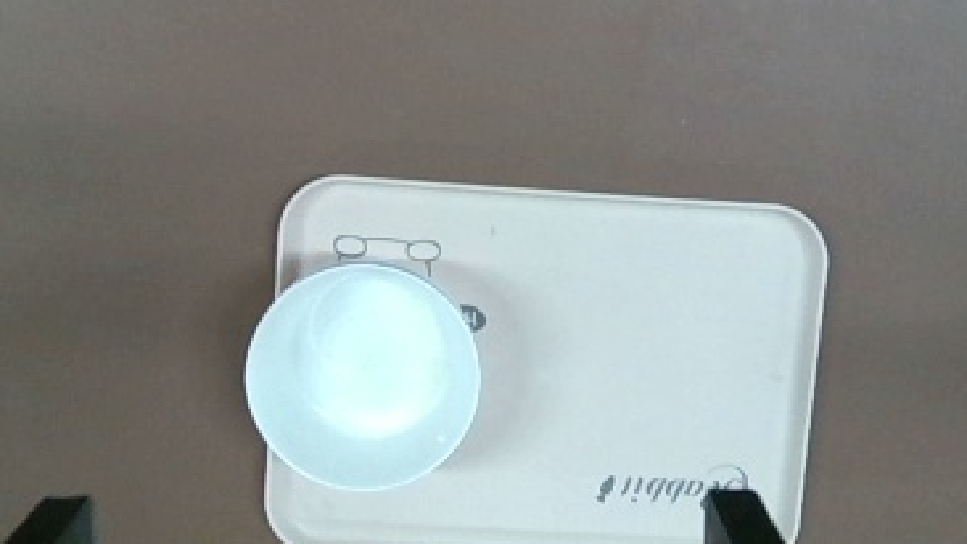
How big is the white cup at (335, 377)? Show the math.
Actual span ~ 11.9 cm
Edges: (247, 377), (479, 377)
Span in pixels = 479 - 247 = 232 px
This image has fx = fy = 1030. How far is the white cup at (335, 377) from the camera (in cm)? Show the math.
Depth = focal length * actual span / span in pixels = 1030 * 11.9 / 232 = 52.8 cm
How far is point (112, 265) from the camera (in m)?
0.568
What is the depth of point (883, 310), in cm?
58.6
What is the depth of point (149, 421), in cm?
57.7
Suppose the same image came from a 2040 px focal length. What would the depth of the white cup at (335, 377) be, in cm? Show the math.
Depth = focal length * actual span / span in pixels = 2040 * 11.9 / 232 = 104.6 cm
